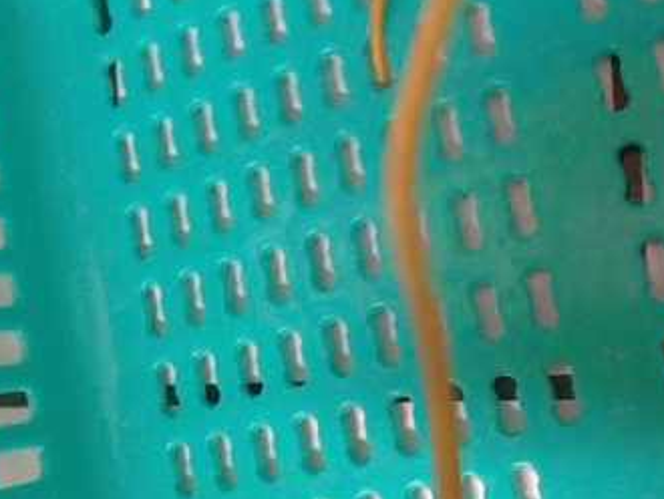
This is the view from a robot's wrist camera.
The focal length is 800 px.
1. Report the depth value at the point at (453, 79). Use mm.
136 millimetres
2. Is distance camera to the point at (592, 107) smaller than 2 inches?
no
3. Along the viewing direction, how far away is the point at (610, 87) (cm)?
12.6 centimetres
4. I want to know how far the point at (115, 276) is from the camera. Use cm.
16.1 centimetres
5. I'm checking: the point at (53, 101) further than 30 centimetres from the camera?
no
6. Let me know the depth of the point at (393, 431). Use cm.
13.3 centimetres
